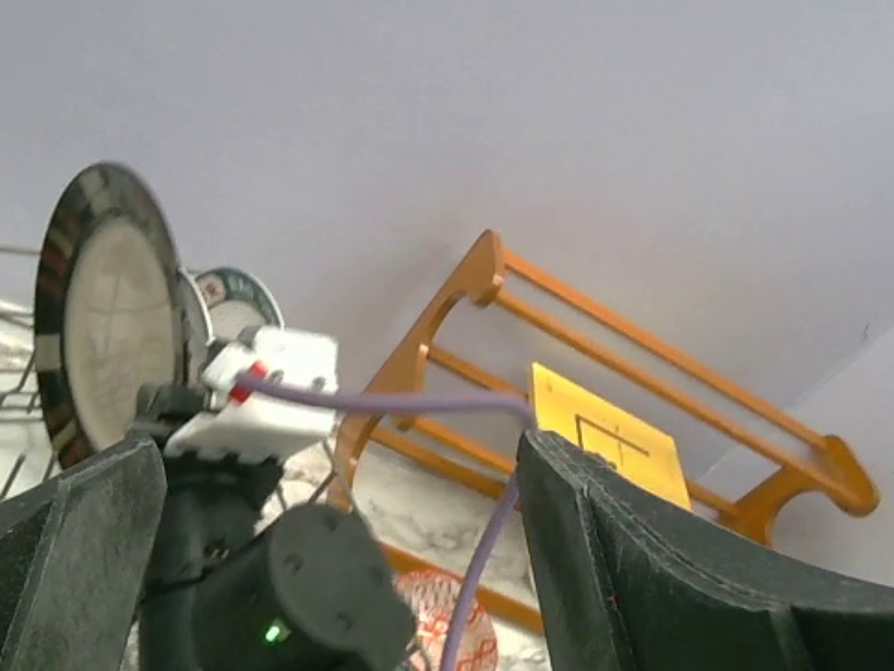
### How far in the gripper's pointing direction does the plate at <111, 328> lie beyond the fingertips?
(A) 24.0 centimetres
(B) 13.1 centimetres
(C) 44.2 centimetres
(A) 24.0 centimetres

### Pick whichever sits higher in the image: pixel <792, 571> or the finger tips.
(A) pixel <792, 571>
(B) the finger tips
(B) the finger tips

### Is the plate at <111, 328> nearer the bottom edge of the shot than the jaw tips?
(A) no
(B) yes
(A) no

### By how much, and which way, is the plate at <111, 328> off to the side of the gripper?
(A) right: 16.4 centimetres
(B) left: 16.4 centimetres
(B) left: 16.4 centimetres

